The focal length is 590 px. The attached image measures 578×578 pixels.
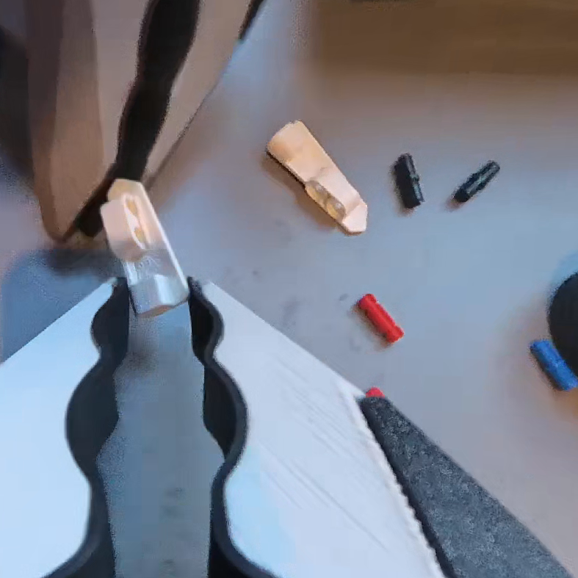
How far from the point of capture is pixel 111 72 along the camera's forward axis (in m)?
0.128

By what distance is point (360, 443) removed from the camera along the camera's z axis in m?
0.090

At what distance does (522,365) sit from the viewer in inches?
7.43

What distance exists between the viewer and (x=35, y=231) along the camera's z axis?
0.522 ft

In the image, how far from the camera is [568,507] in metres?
0.177
